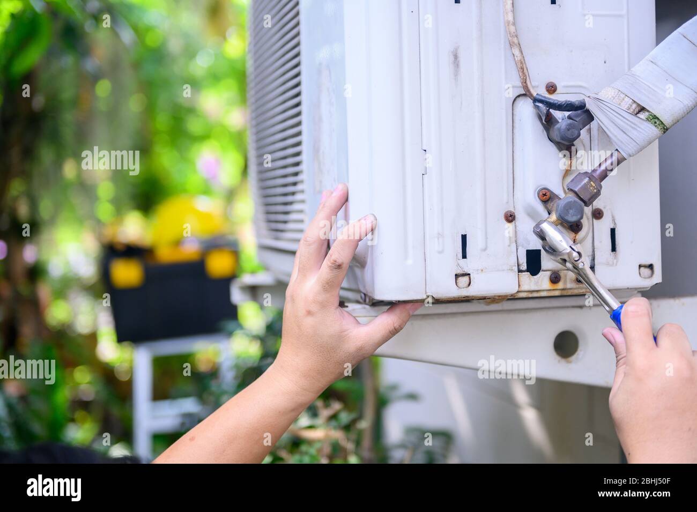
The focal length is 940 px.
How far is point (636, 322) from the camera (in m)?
0.765
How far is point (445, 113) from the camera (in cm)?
81.6
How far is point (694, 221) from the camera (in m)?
0.954
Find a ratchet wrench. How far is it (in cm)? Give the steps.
Position in the image: (578, 266)
Opposite edges: (539, 223), (654, 340)
Size in pixels = √((654 - 539)² + (340 - 223)²) = 164 px
True size ≈ 14.0 cm
Distance from the camera = focal length · true size / size in pixels = 940 · 14.0 / 164 = 80.2 cm
